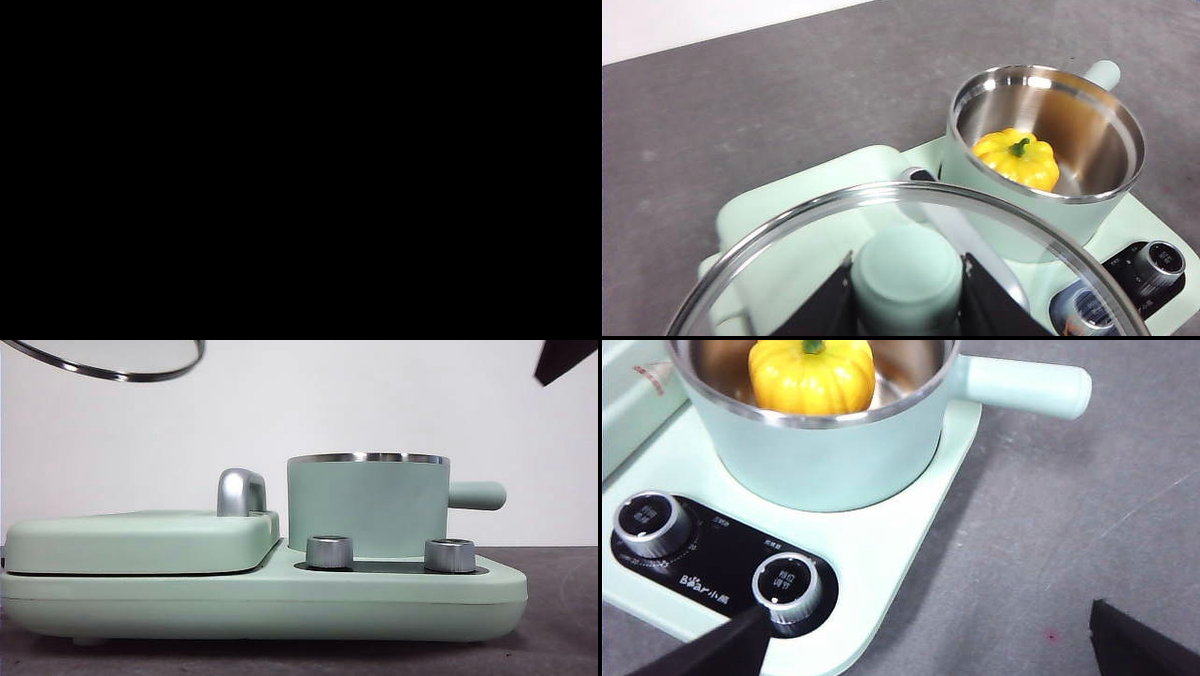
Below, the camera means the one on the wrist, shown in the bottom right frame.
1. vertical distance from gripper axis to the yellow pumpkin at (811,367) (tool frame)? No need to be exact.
Up by 53 mm
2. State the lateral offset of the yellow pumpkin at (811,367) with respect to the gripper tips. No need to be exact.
Left by 72 mm
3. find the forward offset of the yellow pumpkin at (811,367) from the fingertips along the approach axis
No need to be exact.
Approximately 181 mm
